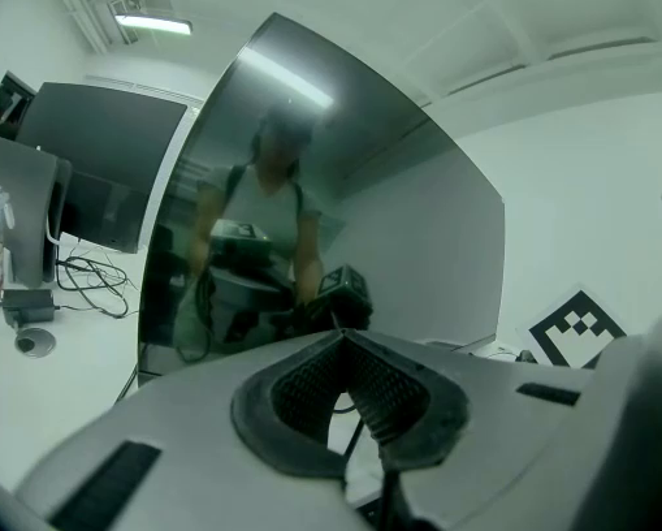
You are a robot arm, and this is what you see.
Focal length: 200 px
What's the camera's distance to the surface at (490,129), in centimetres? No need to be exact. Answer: About 130 cm.
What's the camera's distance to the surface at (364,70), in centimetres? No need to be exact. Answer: About 16 cm.
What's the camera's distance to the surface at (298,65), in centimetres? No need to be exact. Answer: About 13 cm.
